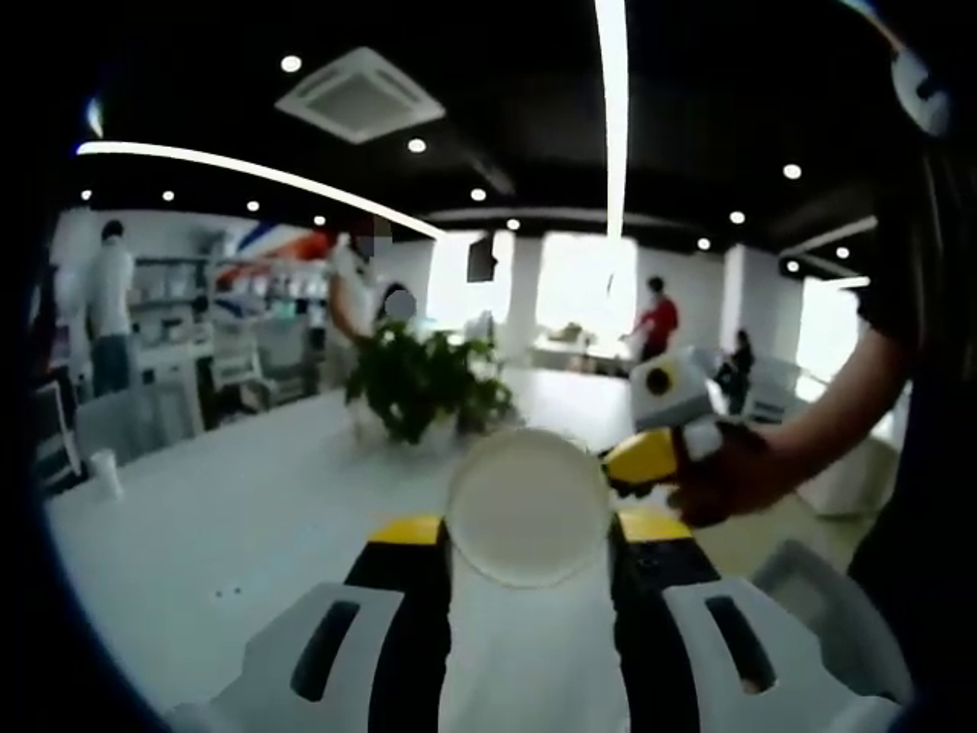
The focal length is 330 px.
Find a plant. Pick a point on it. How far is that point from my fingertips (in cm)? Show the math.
Where the fingertips would meet: pixel (516, 500), depth ≈ 12.4 cm
Plant: pixel (415, 381), depth ≈ 62.5 cm
Forward = object depth − fingertip depth = 62.5 − 12.4 = 50.1 cm
Right of the fingertips ≈ -21.0 cm
Down from the fingertips ≈ -3.8 cm
Distance = √(forward² + right² + down²) = √(50.1² + (-21.0)² + (-3.8)²) = 54.5 cm
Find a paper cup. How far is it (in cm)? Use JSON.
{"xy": [527, 518], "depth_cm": 9.3}
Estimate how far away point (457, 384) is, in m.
0.70
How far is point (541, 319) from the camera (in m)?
5.26
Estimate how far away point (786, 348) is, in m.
3.68
